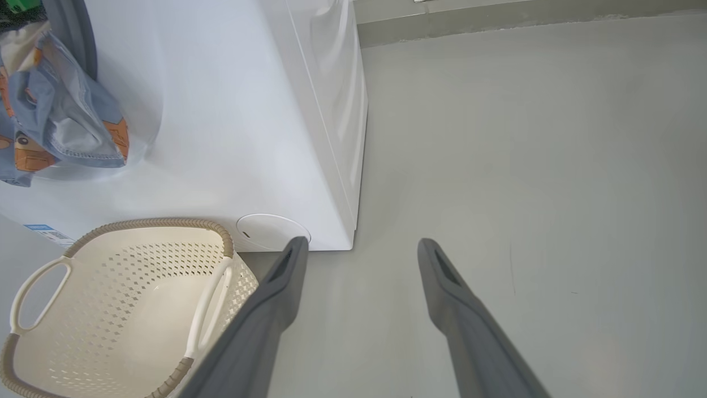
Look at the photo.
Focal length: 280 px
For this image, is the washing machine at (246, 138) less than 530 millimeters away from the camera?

yes

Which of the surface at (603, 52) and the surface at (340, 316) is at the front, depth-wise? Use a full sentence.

Comparing how far the surface at (603, 52) and the surface at (340, 316) are from the camera, the nearer is the surface at (340, 316).

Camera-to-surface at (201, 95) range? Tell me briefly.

The depth at the surface at (201, 95) is 223 millimeters.

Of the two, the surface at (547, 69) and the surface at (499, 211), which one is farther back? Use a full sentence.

Between the surface at (499, 211) and the surface at (547, 69), the one that lies farther from the camera is the surface at (547, 69).

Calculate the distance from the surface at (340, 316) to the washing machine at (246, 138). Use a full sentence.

Measured point to point, the surface at (340, 316) and the washing machine at (246, 138) are 265 millimeters apart.

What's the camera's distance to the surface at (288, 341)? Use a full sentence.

The surface at (288, 341) appears at a camera distance of 375 millimeters.

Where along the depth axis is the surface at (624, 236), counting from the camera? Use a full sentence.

From the viewpoint of this photo, the surface at (624, 236) is 363 millimeters away.

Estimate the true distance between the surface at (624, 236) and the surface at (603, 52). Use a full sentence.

In the real scene, the surface at (624, 236) and the surface at (603, 52) are separated by 515 millimeters, point to point.

